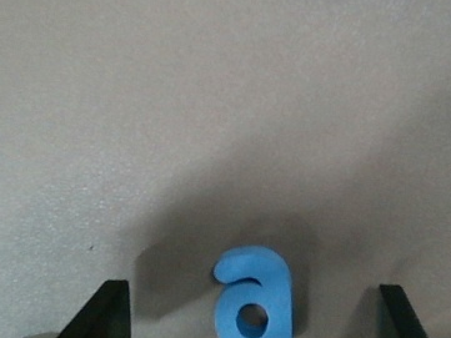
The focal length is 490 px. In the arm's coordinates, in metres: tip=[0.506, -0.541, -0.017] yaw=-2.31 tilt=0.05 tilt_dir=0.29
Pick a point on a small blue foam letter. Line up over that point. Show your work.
Small blue foam letter: pixel (256, 275)
Going straight down, the gripper lands at: (253, 312)
Error right in the picture ~ 0.004 m
Error up in the picture ~ 0.020 m
Picture right, in the arm's axes = (cos(yaw), sin(yaw)) = (cos(-2.31), sin(-2.31)) = (-0.674, -0.739)
Picture up, in the arm's axes = (-sin(yaw), cos(yaw)) = (0.739, -0.674)
Move = error right * picture right + error up * picture up = 0.004 * (-0.674, -0.739) + 0.020 * (0.739, -0.674) = (0.012, -0.016) m
Goal = tip + move = (0.506, -0.541) + (0.012, -0.016) = (0.518, -0.557) m
Distance to move = sqrt(0.012**2 + (-0.016)**2) = 0.02000 m
Lined up before the move (within 0.02 m)? 0.02000 >= 0.02, so no
